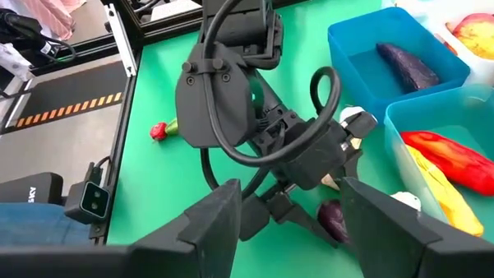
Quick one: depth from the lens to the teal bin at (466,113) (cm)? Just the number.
34.2
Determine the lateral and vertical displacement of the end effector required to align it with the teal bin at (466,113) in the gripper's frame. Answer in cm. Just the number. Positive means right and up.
25.3, -2.3
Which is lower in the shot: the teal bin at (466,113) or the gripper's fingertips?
the gripper's fingertips
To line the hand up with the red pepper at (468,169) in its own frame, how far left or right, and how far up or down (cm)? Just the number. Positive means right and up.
21.9, -6.9
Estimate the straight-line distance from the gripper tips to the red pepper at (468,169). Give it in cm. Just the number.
28.8
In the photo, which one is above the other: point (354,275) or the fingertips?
the fingertips
